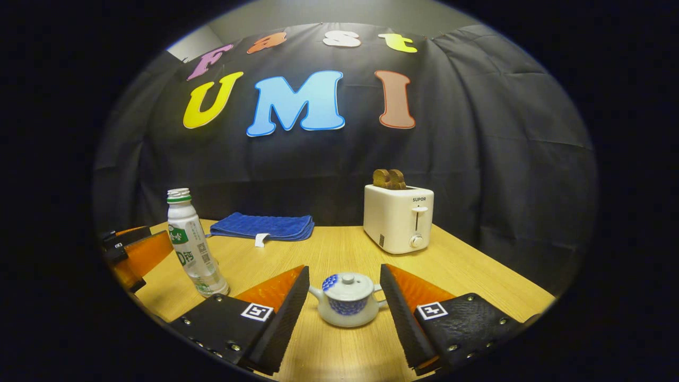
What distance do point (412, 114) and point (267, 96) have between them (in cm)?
58.0

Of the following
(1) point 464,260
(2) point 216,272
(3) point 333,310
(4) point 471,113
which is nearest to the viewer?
(3) point 333,310

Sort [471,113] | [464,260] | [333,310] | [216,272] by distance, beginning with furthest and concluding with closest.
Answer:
[471,113]
[464,260]
[216,272]
[333,310]

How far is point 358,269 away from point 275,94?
70.4cm

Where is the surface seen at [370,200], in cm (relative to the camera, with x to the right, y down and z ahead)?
(8.4, 1.6, 47.0)

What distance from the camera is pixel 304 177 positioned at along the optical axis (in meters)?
0.569

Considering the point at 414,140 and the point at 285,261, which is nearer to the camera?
the point at 285,261

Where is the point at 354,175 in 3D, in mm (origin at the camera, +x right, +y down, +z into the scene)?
(50, -79, 580)

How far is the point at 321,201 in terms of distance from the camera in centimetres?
59.1

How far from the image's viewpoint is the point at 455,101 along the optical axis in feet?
1.585

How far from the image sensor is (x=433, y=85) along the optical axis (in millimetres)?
526

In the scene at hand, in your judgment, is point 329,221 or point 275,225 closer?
point 275,225

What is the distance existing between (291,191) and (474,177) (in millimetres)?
675

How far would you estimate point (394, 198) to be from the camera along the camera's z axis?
1.123 ft

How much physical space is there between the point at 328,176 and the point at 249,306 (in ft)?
1.742

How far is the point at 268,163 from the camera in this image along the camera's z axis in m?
0.549

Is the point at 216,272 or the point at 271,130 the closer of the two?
the point at 216,272

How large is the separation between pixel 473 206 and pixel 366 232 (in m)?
0.411

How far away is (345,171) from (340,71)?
0.493 metres

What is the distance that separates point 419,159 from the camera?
588 mm

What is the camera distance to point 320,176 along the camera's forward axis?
0.572 meters

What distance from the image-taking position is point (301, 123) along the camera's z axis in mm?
529

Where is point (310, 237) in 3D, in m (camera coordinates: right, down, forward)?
(-0.093, 0.147, 0.495)
